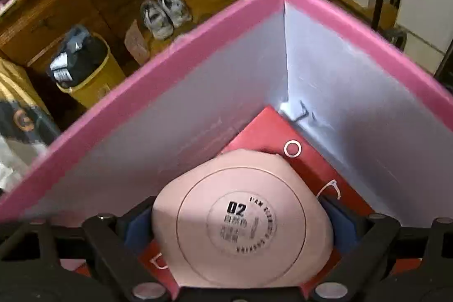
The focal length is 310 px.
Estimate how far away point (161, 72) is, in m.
0.11
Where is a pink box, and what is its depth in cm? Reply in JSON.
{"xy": [178, 60], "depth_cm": 11.3}
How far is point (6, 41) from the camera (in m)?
0.78
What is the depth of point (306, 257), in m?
0.11
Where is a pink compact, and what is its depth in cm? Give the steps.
Location: (242, 230)
Edges: (151, 220), (328, 216)
Span in the image = √((328 − 151)² + (220 − 216)²) = 177 px
Actual span ≈ 6.9 cm
Distance from the camera = focal length × actual span ÷ span in the image = 310 × 6.9 ÷ 177 = 12.1 cm
